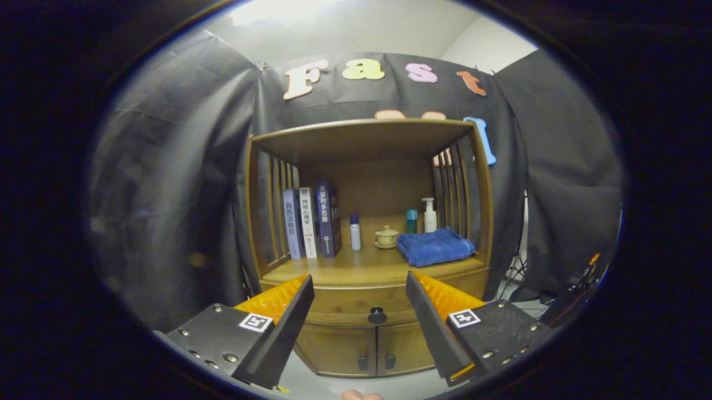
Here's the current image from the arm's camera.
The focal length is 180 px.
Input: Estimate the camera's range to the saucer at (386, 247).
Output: 770 millimetres
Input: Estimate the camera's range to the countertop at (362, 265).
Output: 594 millimetres
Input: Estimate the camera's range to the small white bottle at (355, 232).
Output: 771 millimetres
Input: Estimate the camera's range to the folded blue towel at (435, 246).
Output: 546 millimetres
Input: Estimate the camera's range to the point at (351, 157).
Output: 792 millimetres
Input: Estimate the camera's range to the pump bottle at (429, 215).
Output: 798 millimetres
